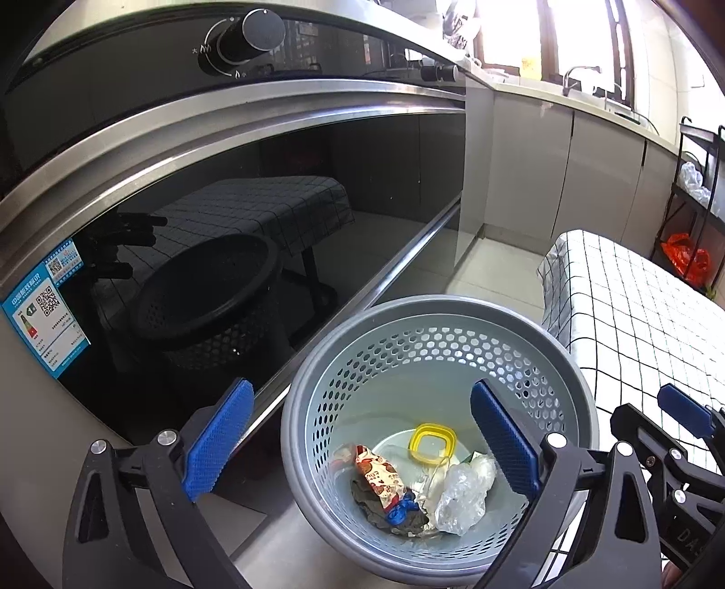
The camera sees the spot at pixel 427,121 at a depth of 0.422 m.
From the spot at pixel 427,121 to the spot at pixel 392,67 it is 0.159 m.
Seen from the camera, the spot at pixel 392,67 lies at a depth of 0.283 m.
The extra depth of the spot at pixel 494,347 over the spot at pixel 510,443 is 0.214 m.
The image puts the spot at pixel 527,173 at a depth of 0.965 m.
The camera is separated from the spot at pixel 381,162 by 0.355 m.
